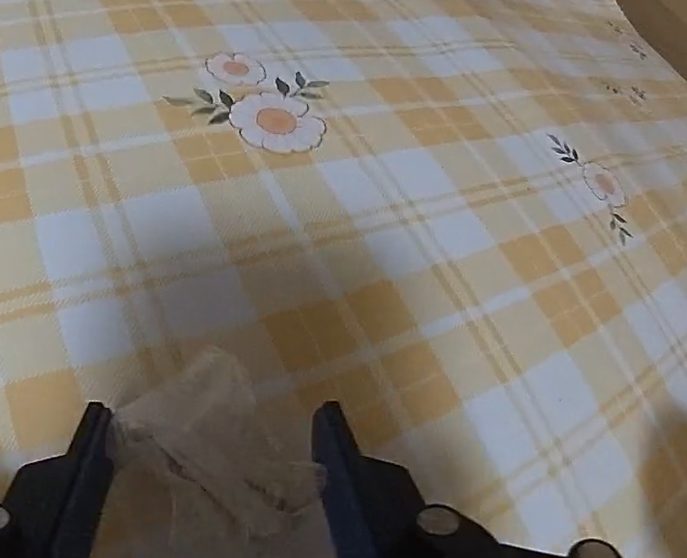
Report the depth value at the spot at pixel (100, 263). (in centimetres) 15.5 cm
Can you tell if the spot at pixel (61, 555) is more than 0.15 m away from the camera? nope
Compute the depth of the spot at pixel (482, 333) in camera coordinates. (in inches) 7.4 in
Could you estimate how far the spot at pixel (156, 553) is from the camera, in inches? 4.5 in
